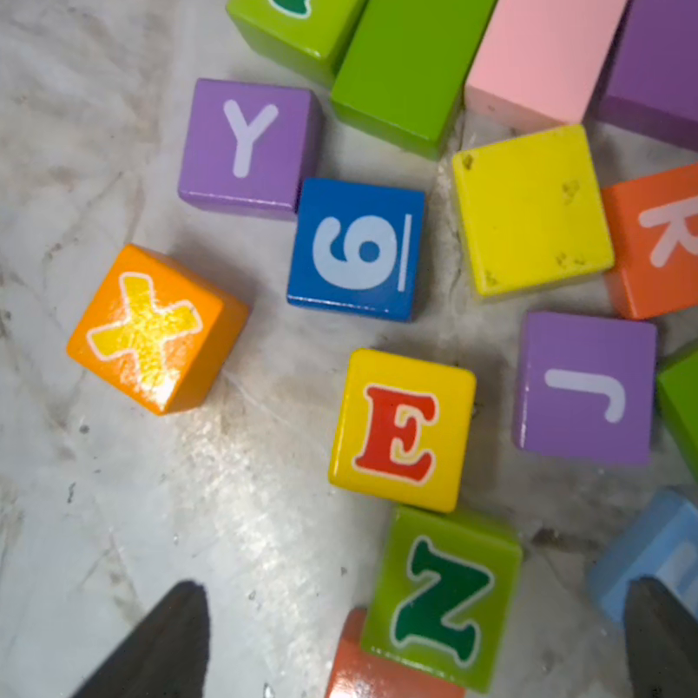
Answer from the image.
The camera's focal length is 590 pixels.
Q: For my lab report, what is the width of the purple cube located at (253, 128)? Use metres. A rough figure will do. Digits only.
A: 0.03
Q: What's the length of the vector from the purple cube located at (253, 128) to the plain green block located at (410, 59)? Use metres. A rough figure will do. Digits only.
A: 0.04
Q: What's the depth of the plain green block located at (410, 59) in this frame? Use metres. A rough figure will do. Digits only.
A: 0.14
